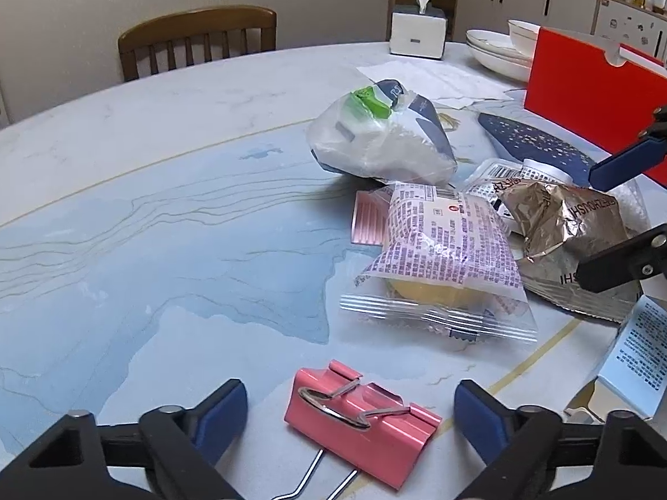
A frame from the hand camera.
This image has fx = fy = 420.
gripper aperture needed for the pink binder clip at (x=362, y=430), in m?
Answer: That'd be about 0.029 m.
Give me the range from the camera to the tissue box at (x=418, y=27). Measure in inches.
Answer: I'd say 21.8 in.
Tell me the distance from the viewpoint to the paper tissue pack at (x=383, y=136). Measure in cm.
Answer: It's 20.8 cm away.
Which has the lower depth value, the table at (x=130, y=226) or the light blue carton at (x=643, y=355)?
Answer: The light blue carton, it seems.
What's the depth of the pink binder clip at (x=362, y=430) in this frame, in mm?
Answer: Estimated at 128 mm.
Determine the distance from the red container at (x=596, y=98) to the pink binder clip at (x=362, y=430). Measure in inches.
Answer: 16.9 in
